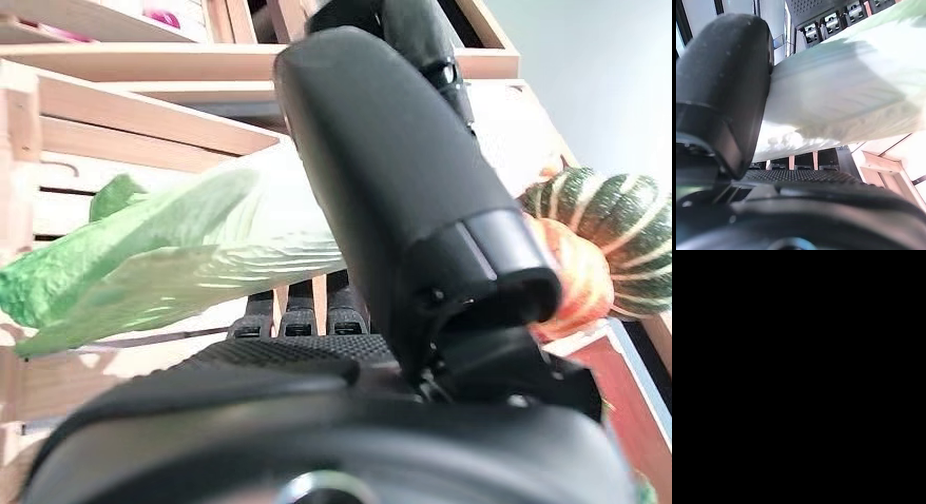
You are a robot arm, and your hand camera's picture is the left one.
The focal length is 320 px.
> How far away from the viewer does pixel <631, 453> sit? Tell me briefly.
It's about 48.1 centimetres away.
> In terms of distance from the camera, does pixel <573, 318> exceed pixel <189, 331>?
No.
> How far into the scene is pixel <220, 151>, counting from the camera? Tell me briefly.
Roughly 51.2 centimetres from the viewpoint.
